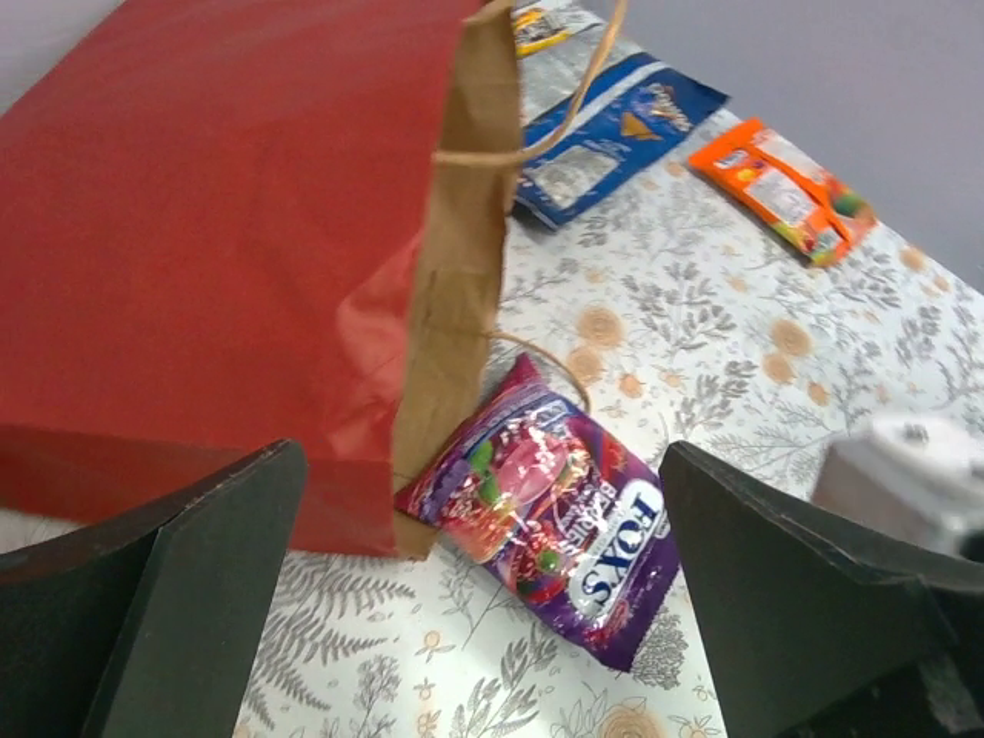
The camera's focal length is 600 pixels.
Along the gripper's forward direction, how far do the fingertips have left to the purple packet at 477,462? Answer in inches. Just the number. 4.5
